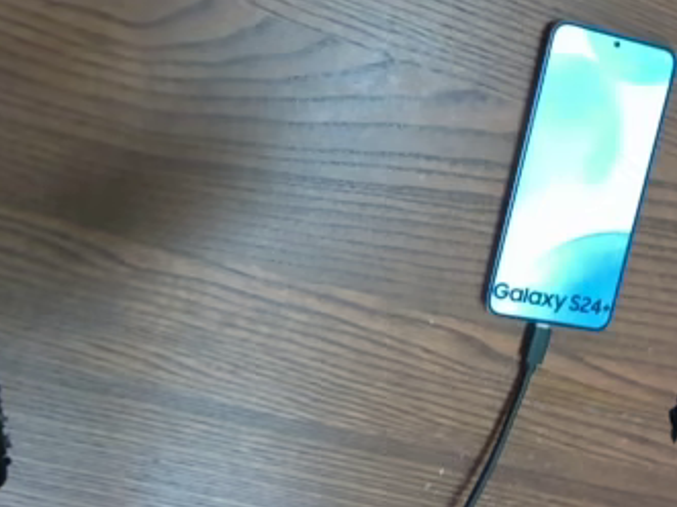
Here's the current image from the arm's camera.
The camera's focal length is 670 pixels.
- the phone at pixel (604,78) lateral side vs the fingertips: right
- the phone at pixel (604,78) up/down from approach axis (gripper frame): down by 4.0 cm
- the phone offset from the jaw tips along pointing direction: 25.4 cm
